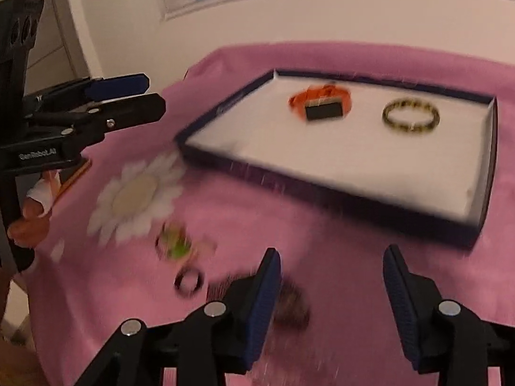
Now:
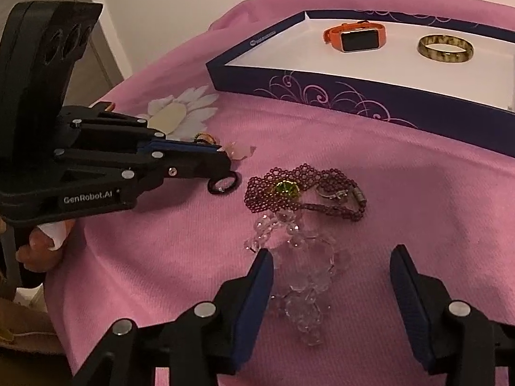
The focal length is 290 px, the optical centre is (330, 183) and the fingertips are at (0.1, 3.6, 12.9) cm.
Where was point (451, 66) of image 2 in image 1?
[414, 141]
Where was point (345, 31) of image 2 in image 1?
[309, 102]
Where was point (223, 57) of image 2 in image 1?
[190, 129]
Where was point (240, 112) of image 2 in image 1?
[205, 195]
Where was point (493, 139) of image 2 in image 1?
[445, 236]
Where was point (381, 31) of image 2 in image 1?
[346, 100]
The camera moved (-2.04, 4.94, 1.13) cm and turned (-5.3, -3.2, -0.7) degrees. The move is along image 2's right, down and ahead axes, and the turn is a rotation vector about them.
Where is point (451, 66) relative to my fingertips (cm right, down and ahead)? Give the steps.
In image 1: (414, 141)
Lens distortion: too large to triangulate
Depth by eye ≈ 24.7 cm
Right of the camera ≈ 11.7 cm
Down from the camera ≈ -11.3 cm
From the fingertips = (right, down, depth) − fingertips = (11.7, -11.3, 24.7) − (0.1, 3.6, 12.9) = (11.6, -14.9, 11.8) cm
If I closed now, would that point be between the fingertips? no
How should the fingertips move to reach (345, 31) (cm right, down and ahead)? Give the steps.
In image 1: (309, 102)
Lens distortion: too large to triangulate
Depth by eye ≈ 28.5 cm
Right of the camera ≈ 1.6 cm
Down from the camera ≈ -16.6 cm
From the fingertips = (right, down, depth) − fingertips = (1.6, -16.6, 28.5) − (0.1, 3.6, 12.9) = (1.5, -20.2, 15.6) cm
If I closed now, would that point be between the fingertips? no
